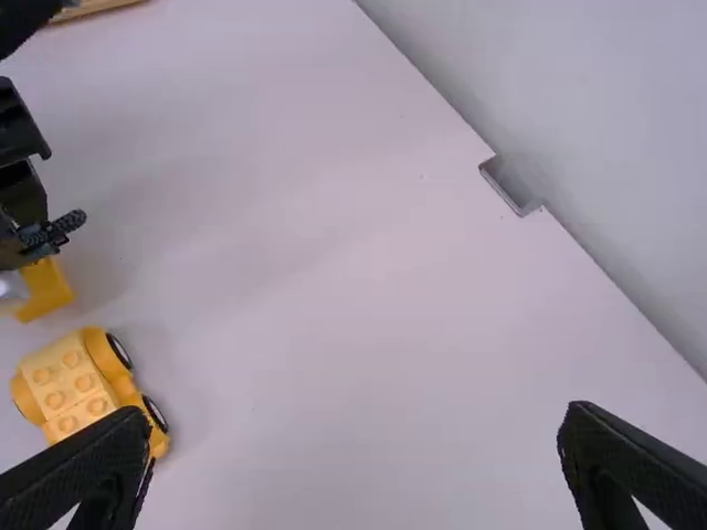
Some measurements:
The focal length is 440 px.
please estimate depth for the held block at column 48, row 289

0.278 metres

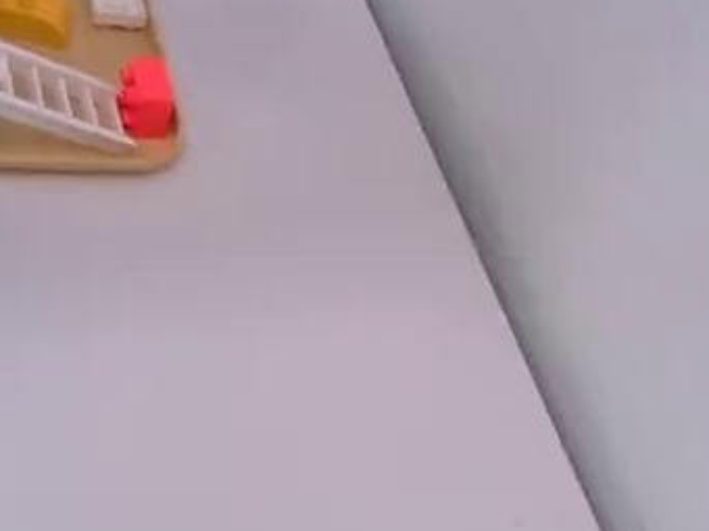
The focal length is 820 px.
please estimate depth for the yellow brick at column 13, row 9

0.480 metres

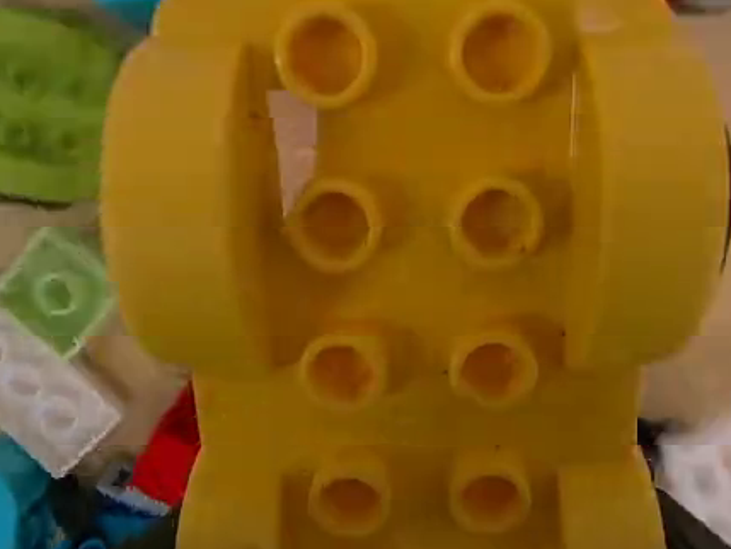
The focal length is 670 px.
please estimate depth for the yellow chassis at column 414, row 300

0.071 metres

